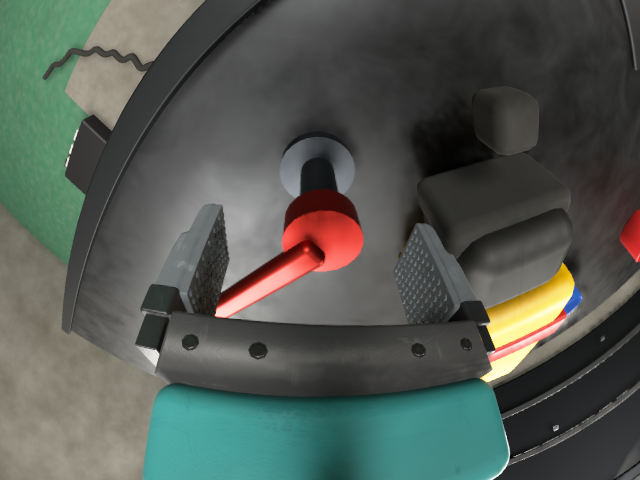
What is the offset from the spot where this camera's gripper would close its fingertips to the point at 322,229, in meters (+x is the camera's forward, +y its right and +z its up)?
(-0.024, 0.002, 0.006)

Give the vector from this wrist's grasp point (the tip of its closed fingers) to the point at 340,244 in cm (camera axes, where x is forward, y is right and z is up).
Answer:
(-1.8, 1.0, -0.1)

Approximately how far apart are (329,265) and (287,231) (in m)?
0.028

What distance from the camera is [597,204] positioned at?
0.656 ft

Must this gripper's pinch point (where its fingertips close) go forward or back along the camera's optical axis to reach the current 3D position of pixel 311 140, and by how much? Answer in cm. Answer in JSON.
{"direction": "forward", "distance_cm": 1.9}

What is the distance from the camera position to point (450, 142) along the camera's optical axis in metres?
0.163

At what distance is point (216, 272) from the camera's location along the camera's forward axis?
0.108 meters

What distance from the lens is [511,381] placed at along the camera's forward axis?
866mm

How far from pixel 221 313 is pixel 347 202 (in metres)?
0.095

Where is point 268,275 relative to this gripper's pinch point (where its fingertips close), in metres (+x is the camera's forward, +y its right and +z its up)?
(-0.014, -0.023, -0.015)

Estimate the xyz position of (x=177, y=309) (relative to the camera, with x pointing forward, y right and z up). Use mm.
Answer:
(72, -46, -22)

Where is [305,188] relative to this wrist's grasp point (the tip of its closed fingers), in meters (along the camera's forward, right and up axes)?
(0.003, -0.007, 0.028)

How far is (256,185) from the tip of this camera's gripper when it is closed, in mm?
80

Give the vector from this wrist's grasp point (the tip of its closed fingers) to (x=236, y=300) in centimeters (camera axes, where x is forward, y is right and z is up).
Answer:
(-0.2, -4.4, -3.1)

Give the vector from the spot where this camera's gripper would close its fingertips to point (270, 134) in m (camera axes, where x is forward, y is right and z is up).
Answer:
(0.026, -0.032, 0.071)

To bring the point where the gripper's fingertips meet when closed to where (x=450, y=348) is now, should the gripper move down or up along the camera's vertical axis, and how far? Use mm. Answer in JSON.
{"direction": "down", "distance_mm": 31}

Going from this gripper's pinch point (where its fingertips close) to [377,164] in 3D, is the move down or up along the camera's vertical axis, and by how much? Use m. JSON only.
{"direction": "up", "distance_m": 0.055}

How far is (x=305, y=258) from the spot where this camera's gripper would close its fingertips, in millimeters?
23

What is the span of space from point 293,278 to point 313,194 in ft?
0.130

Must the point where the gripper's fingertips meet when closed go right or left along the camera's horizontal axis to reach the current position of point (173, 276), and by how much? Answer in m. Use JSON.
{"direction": "left", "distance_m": 0.049}
